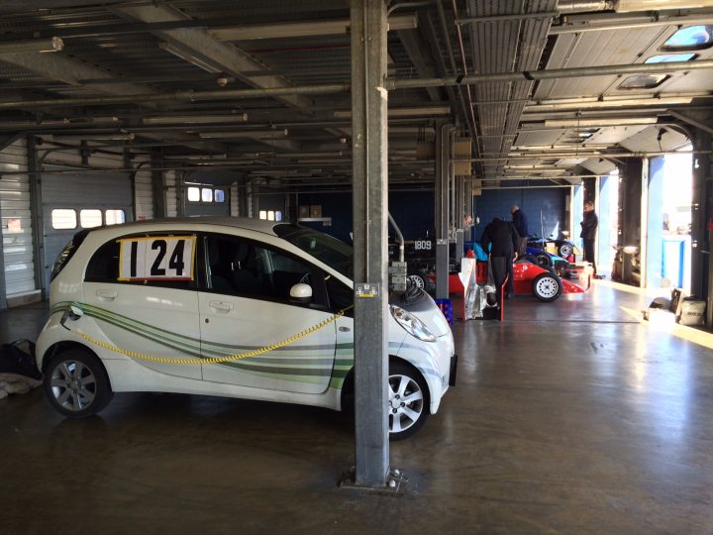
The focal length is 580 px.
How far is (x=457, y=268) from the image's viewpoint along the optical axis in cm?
1157

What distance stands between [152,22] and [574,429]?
17.4ft

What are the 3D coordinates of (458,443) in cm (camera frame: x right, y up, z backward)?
(84, -144, -471)

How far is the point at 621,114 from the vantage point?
34.4 feet

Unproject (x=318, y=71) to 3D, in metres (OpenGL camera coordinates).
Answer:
(-0.52, 2.66, -7.84)

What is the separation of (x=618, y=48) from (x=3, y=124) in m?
9.66

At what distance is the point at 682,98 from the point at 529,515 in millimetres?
7947

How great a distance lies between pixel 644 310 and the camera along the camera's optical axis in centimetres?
1091

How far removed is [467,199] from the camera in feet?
66.7

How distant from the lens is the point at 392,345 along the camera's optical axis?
4.68 meters

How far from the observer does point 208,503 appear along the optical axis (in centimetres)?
378

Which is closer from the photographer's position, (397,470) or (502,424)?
(397,470)

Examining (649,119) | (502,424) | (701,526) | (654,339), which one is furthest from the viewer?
(649,119)

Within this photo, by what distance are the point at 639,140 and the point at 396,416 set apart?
12197 mm

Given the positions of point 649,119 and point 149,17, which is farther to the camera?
point 649,119

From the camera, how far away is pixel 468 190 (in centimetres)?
2028

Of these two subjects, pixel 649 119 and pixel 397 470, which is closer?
pixel 397 470

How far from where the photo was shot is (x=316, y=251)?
203 inches

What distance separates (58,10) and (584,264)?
12656 mm

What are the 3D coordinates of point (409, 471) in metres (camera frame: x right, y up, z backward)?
(0.39, -1.48, -4.19)

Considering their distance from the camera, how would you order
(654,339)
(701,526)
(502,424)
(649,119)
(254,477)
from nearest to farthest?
(701,526) → (254,477) → (502,424) → (654,339) → (649,119)

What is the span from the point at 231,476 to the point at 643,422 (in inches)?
142

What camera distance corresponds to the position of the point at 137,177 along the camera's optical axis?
15.9 m
